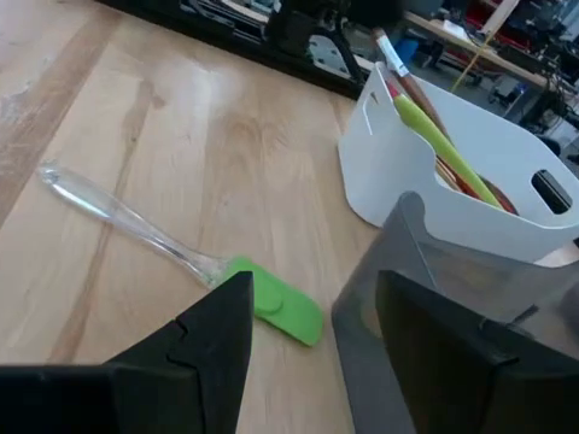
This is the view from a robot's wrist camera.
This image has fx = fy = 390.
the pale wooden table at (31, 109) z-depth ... 23.9 centimetres
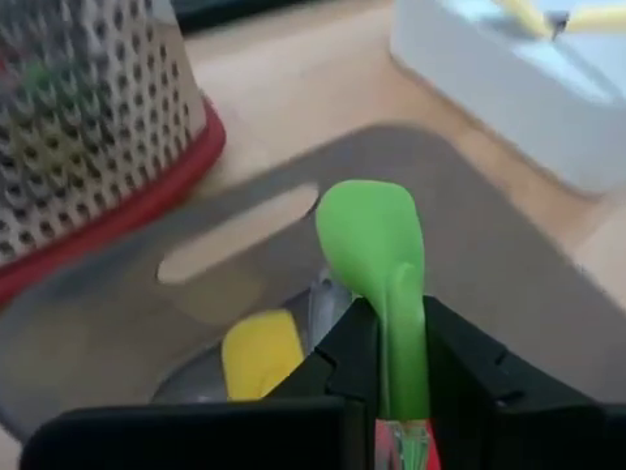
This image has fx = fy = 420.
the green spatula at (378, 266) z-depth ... 9.6 centimetres
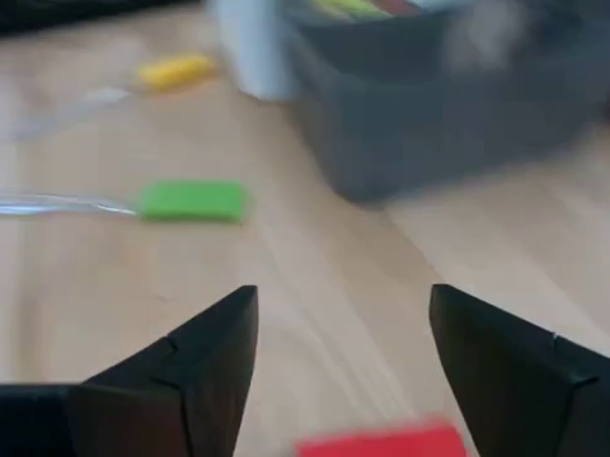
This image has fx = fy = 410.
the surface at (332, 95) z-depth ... 19.1 centimetres
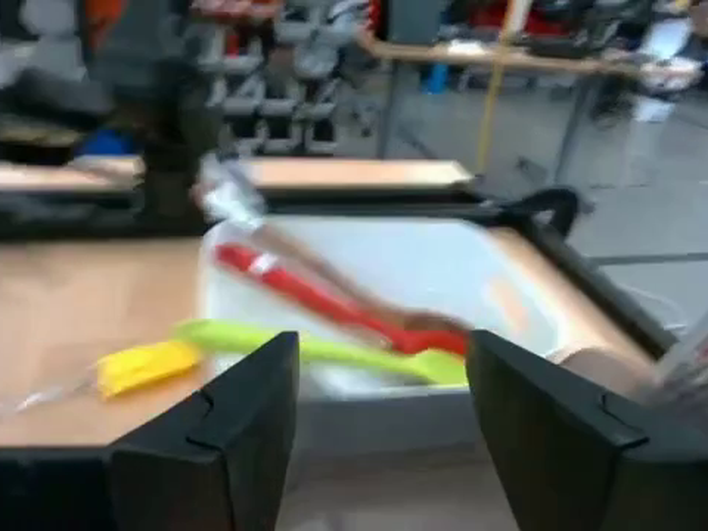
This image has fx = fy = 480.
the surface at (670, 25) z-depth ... 328.5 centimetres
